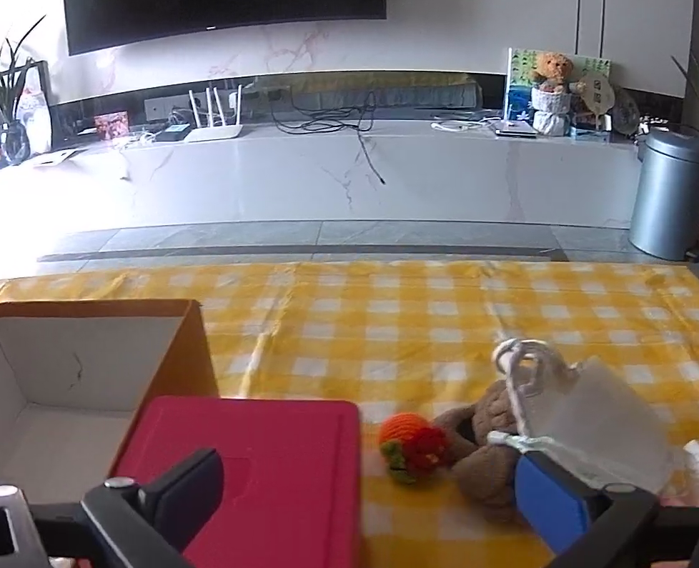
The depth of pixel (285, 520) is 20.5 cm.
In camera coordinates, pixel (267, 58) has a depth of 181.1 cm.
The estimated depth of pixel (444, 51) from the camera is 175.0 cm.
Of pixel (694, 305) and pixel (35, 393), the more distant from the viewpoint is pixel (694, 305).
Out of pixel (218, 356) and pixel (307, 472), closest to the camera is pixel (307, 472).
